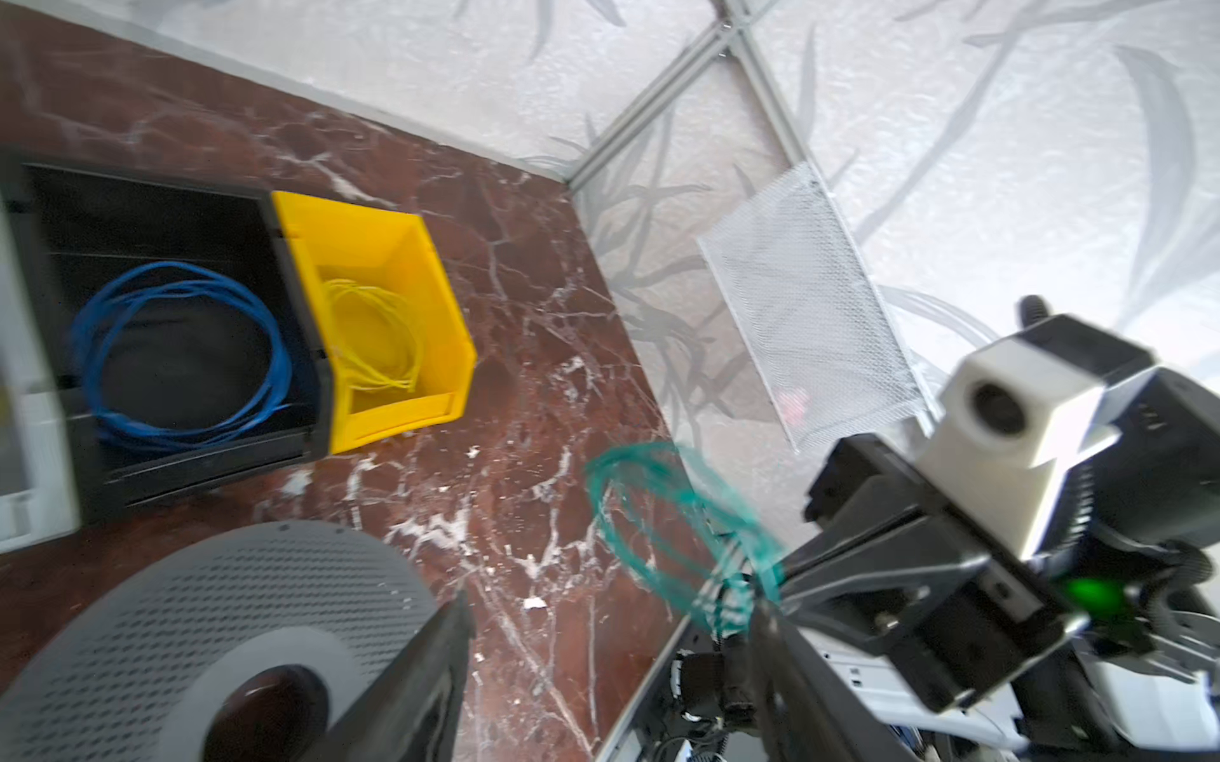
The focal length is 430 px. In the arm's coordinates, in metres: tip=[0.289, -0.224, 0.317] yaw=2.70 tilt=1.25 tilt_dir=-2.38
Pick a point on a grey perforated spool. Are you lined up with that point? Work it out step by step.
Grey perforated spool: pixel (281, 594)
Where the gripper would land if lowered straight down: (261, 681)
Offset right in the picture ≈ -0.007 m (measured in the arm's xy plane; from this camera angle, the point appears right of the landing spot)
Offset up in the picture ≈ 0.039 m
Picture right, in the arm's axes = (cos(yaw), sin(yaw)) = (cos(2.70), sin(2.70)) = (-0.904, 0.427)
Picture up, in the arm's axes = (-sin(yaw), cos(yaw)) = (-0.427, -0.904)
Move = offset right × picture right + offset up × picture up = -0.007 × (-0.904, 0.427) + 0.039 × (-0.427, -0.904) = (-0.010, -0.038) m
Target = tip + move = (0.289, -0.224) + (-0.010, -0.038) = (0.279, -0.262) m
Length of the move = √((-0.010)² + (-0.038)²) = 0.039 m
Lined up (within 0.02 m)? 0.039 ≥ 0.02, so no
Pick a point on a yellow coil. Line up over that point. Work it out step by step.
Yellow coil: pixel (370, 379)
Where the gripper would land if lowered straight down: (261, 681)
Offset right in the picture ≈ 0.005 m
Offset up in the picture ≈ 0.200 m
Picture right, in the arm's axes = (cos(yaw), sin(yaw)) = (cos(2.70), sin(2.70)) = (-0.904, 0.427)
Picture up, in the arm's axes = (-sin(yaw), cos(yaw)) = (-0.427, -0.904)
Move = offset right × picture right + offset up × picture up = 0.005 × (-0.904, 0.427) + 0.200 × (-0.427, -0.904) = (-0.090, -0.179) m
Target = tip + move = (0.289, -0.224) + (-0.090, -0.179) = (0.199, -0.403) m
Length of the move = √((-0.090)² + (-0.179)²) = 0.200 m
Lined up before moving (within 0.02 m)? 0.200 ≥ 0.02, so no
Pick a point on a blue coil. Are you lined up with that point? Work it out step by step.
Blue coil: pixel (116, 303)
Where the gripper would land if lowered straight down: (261, 681)
Offset right in the picture ≈ -0.144 m
Offset up in the picture ≈ 0.184 m
Picture right, in the arm's axes = (cos(yaw), sin(yaw)) = (cos(2.70), sin(2.70)) = (-0.904, 0.427)
Picture up, in the arm's axes = (-sin(yaw), cos(yaw)) = (-0.427, -0.904)
Move = offset right × picture right + offset up × picture up = -0.144 × (-0.904, 0.427) + 0.184 × (-0.427, -0.904) = (0.052, -0.228) m
Target = tip + move = (0.289, -0.224) + (0.052, -0.228) = (0.341, -0.452) m
Length of the move = √(0.052² + (-0.228)²) = 0.234 m
Lined up (within 0.02 m)? 0.234 ≥ 0.02, so no
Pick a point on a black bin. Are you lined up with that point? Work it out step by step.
Black bin: pixel (99, 228)
Where the gripper would land if lowered straight down: (261, 681)
Offset right in the picture ≈ -0.170 m
Offset up in the picture ≈ 0.219 m
Picture right, in the arm's axes = (cos(yaw), sin(yaw)) = (cos(2.70), sin(2.70)) = (-0.904, 0.427)
Picture up, in the arm's axes = (-sin(yaw), cos(yaw)) = (-0.427, -0.904)
Move = offset right × picture right + offset up × picture up = -0.170 × (-0.904, 0.427) + 0.219 × (-0.427, -0.904) = (0.060, -0.271) m
Target = tip + move = (0.289, -0.224) + (0.060, -0.271) = (0.349, -0.495) m
Length of the move = √(0.060² + (-0.271)²) = 0.278 m
Lined up (within 0.02 m)? 0.278 ≥ 0.02, so no
